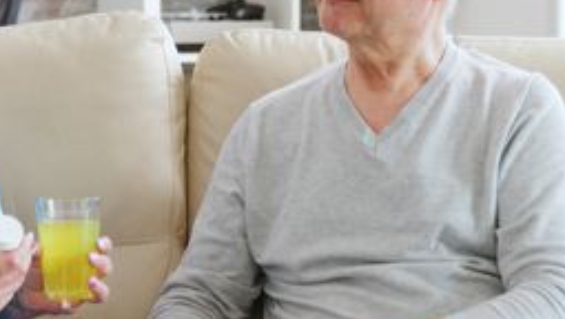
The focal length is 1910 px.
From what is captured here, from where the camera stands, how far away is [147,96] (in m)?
2.75

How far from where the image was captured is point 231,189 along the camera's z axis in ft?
8.41

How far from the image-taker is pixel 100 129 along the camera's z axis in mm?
2700

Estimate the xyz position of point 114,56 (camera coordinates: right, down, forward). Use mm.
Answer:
(-243, -149, 2743)

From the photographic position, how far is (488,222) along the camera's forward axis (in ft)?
8.12

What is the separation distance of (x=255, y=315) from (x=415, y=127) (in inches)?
14.3

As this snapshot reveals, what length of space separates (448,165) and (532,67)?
13.1 inches

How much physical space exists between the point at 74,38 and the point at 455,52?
0.56 m

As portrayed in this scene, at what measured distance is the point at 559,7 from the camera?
184 inches

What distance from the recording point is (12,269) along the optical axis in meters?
2.01

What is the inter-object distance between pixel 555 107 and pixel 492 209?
166 millimetres

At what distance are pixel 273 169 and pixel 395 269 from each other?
223 mm

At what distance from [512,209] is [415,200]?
0.41 feet

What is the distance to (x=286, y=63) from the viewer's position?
2765 mm

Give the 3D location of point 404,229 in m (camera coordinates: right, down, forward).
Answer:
(0.16, 0.09, 2.47)

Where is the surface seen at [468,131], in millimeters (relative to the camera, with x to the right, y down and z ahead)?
(243, -36, 2508)

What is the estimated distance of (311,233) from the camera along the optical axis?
250 centimetres

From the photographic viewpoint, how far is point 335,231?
2.49 m
